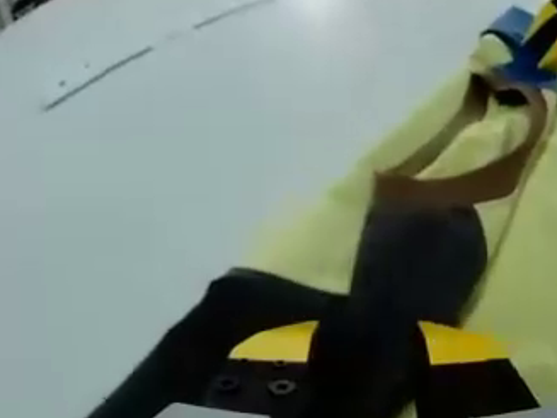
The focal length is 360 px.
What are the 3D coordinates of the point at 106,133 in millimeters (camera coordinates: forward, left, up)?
(246, 132, 51)

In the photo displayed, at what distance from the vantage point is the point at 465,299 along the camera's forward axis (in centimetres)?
13.7

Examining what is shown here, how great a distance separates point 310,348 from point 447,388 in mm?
39

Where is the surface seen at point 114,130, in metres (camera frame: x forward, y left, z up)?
(0.246, 0.125, 0.054)

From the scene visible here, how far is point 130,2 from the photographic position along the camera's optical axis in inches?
17.47

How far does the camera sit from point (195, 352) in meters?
0.138

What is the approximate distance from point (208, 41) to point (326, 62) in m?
0.124

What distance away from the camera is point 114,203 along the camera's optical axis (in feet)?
0.663

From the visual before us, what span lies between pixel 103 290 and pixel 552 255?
229 millimetres

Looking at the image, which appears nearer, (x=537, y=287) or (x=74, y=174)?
(x=537, y=287)

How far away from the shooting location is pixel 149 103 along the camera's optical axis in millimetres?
261

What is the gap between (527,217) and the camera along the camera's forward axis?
0.157 meters

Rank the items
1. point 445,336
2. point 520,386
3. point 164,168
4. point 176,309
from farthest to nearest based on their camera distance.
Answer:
point 164,168 > point 176,309 > point 445,336 > point 520,386

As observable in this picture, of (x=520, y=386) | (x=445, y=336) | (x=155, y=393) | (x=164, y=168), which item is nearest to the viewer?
(x=520, y=386)

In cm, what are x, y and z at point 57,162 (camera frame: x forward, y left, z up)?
(23.6, 17.1, 2.9)

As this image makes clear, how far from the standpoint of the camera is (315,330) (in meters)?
0.109

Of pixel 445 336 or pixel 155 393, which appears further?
pixel 155 393

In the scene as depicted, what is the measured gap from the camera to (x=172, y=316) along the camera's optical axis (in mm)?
156

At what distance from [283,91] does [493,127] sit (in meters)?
0.144

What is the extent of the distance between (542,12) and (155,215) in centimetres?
30.9

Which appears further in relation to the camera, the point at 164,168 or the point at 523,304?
the point at 164,168

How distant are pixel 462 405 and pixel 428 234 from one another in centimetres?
9.4

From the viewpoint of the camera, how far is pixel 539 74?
0.212 meters
